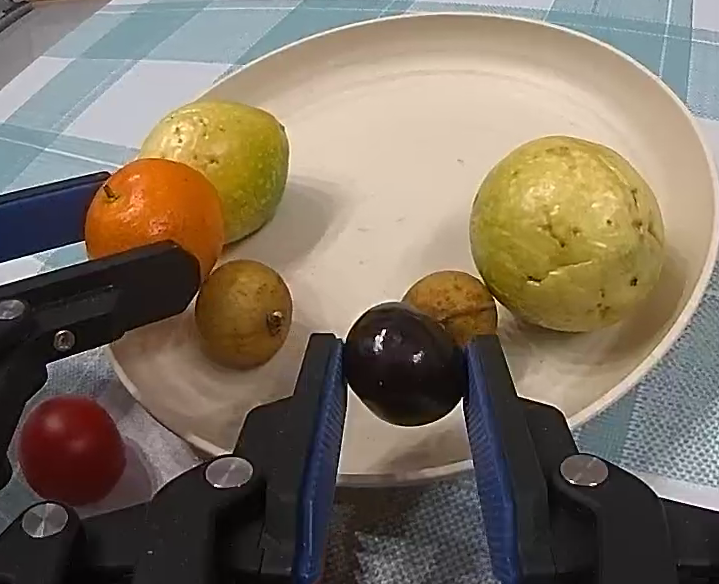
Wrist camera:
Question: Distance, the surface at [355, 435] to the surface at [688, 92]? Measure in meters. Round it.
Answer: About 0.20 m, straight-line.

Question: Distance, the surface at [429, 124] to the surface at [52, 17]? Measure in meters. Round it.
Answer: About 2.32 m, straight-line.

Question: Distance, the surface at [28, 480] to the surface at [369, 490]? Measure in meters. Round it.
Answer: About 0.09 m, straight-line.

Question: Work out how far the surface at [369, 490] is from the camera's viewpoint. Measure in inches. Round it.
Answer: That's 6 in.

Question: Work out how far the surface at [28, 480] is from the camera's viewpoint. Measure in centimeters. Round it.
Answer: 15 cm.

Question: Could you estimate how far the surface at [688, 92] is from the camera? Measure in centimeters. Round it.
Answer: The depth is 23 cm.

